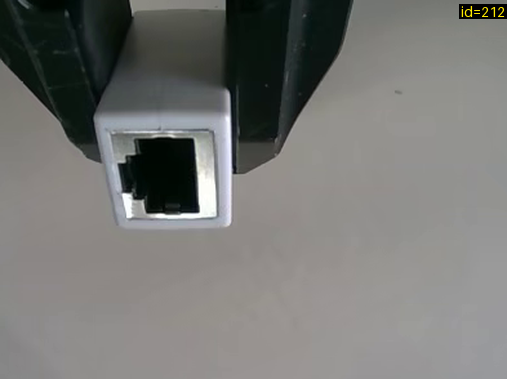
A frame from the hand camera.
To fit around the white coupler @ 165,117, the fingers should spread 1.8 cm.
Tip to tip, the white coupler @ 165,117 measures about 3.5 cm.
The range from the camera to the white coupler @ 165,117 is 6.8 cm.
